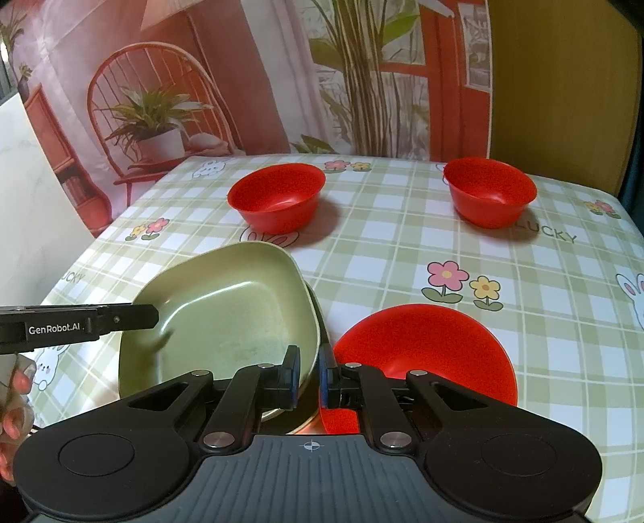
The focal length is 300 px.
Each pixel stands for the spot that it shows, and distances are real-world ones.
Measured point to point, the spot at (145, 74) and the spot at (372, 385) are 71.7 centimetres apart.
Measured point to point, the spot at (108, 112) and the spot at (263, 383) are 81.5 centimetres apart.
Measured point to point, the spot at (439, 415) and the spot at (409, 284) are 22.2 centimetres apart.
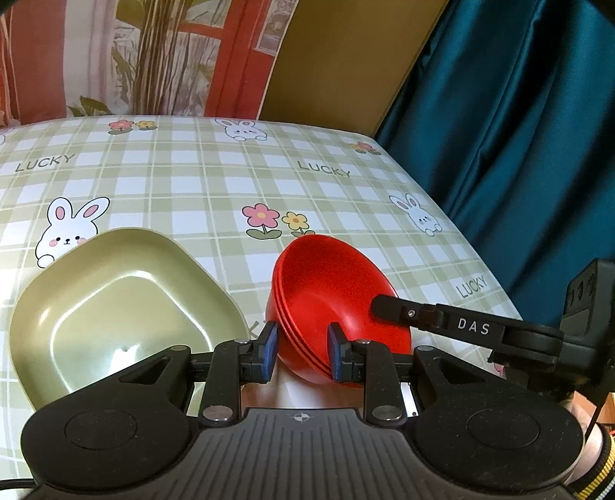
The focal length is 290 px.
Measured point to point, the spot at (437, 378) and the spot at (215, 94) are 54.1 centimetres apart.
Measured point to point, the spot at (208, 194) and the spot at (428, 365) are 27.3 centimetres apart.
Measured point to point, the spot at (252, 98) and the spot at (525, 304) are 65.0 centimetres apart.
